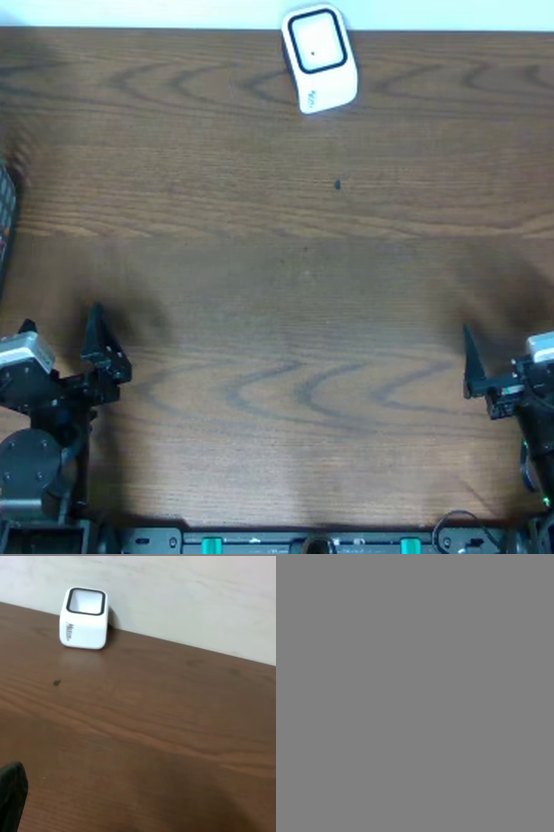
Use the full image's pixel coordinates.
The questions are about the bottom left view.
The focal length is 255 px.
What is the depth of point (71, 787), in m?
0.25
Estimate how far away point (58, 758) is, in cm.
27.8
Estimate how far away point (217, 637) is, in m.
0.57
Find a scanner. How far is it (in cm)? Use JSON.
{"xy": [85, 618], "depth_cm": 46.9}
